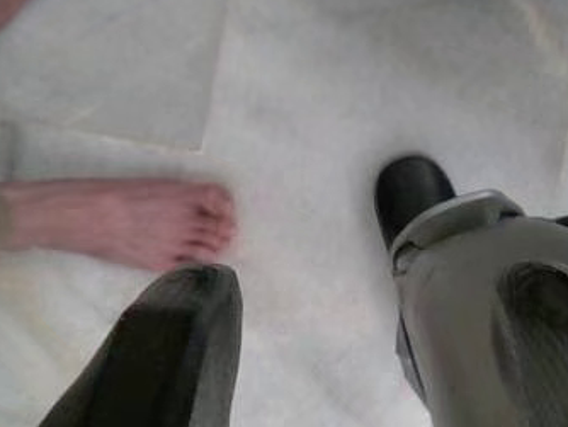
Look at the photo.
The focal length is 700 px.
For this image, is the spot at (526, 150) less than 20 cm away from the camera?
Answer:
No.
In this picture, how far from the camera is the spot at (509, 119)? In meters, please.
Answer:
0.616 m.
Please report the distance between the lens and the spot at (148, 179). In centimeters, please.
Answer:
67.0 cm.
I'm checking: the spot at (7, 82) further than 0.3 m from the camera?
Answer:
Yes.
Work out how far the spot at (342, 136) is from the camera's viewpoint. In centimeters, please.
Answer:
64.0 cm.
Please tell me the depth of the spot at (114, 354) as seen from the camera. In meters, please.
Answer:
0.072 m.
